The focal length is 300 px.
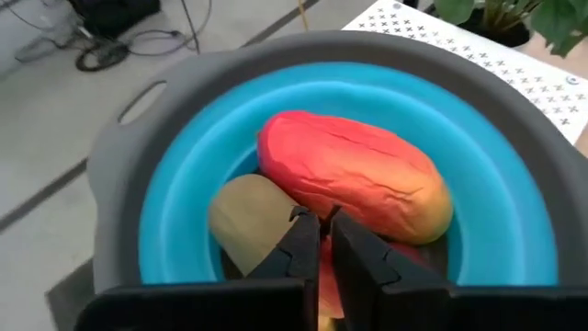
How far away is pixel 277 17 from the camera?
6.345 ft

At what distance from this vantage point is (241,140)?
0.619 ft

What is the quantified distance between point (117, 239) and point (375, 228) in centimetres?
12.3

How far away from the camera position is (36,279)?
47.17 inches

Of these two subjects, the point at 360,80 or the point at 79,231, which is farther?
the point at 79,231

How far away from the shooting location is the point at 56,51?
195.3 cm

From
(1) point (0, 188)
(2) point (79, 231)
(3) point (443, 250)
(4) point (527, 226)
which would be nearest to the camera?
(4) point (527, 226)

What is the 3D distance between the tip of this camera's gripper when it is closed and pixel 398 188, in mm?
58

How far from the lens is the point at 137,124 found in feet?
0.493

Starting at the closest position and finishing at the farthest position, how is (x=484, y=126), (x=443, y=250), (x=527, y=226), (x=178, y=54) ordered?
1. (x=527, y=226)
2. (x=484, y=126)
3. (x=443, y=250)
4. (x=178, y=54)

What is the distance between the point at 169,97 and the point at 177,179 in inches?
1.75

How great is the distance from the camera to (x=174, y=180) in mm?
160

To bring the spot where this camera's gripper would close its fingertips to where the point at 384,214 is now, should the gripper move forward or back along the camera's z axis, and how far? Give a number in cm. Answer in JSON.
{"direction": "forward", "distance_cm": 4.4}

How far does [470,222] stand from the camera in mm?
157

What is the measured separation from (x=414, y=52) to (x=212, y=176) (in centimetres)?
13.6

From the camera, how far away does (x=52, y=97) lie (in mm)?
1736

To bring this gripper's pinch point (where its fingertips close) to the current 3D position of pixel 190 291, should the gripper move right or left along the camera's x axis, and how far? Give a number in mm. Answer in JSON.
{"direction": "left", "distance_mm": 23}

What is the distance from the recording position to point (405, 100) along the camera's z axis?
0.177m

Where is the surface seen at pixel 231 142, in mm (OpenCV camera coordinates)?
(-40, -16, 186)

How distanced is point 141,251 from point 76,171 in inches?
65.68

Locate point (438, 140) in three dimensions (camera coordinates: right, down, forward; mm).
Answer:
(82, -16, 170)

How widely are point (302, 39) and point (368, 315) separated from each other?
6.08 inches

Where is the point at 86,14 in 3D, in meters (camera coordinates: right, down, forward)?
(-1.299, -0.955, 1.822)

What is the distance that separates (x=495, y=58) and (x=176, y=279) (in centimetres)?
30.7

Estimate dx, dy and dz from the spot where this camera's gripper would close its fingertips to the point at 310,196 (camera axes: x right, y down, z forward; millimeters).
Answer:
(-3, -4, 49)

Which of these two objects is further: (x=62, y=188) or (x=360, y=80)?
(x=62, y=188)

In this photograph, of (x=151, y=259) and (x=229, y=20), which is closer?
(x=151, y=259)
